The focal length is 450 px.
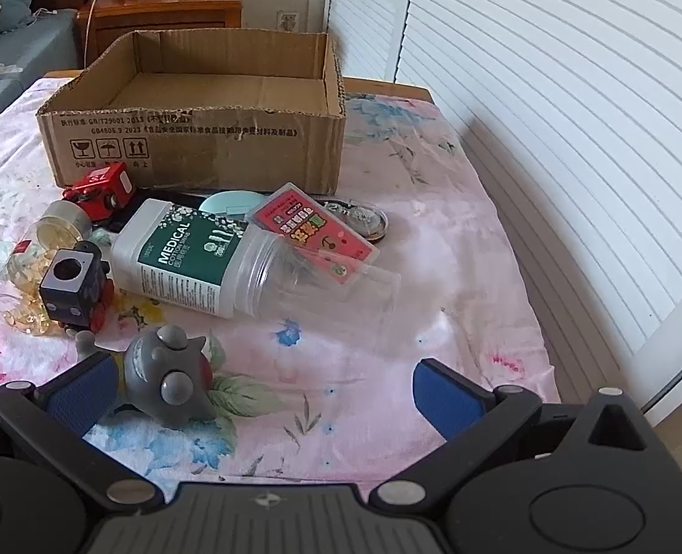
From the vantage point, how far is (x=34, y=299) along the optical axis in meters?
0.242

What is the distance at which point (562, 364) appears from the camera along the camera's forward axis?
505 mm

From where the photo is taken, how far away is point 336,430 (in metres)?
0.242

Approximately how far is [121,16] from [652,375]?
135.4 cm

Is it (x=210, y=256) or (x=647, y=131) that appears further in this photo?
(x=647, y=131)

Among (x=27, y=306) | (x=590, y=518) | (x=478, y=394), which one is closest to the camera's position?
(x=590, y=518)

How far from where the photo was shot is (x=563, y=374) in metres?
0.502

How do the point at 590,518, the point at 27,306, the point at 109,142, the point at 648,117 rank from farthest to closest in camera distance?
the point at 648,117, the point at 109,142, the point at 27,306, the point at 590,518

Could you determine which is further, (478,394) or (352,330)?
(352,330)

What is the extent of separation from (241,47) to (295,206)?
11.51 inches

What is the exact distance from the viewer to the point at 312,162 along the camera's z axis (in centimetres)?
35.0

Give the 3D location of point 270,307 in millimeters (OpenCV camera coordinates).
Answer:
(-45, 20, 296)

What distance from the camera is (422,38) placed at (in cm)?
77.2

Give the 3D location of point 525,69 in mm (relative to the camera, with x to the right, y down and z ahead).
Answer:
(247, -259, 518)

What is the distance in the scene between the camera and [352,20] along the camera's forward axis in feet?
4.008

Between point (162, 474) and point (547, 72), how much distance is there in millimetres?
556

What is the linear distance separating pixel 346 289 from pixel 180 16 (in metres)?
1.123

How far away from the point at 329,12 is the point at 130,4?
2.368 feet

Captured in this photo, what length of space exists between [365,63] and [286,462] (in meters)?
1.152

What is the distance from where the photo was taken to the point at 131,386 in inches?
8.07

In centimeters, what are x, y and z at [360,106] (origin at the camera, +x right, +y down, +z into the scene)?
(2.7, -20.1, 52.0)

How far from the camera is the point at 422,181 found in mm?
421

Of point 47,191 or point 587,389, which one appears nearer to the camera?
point 47,191
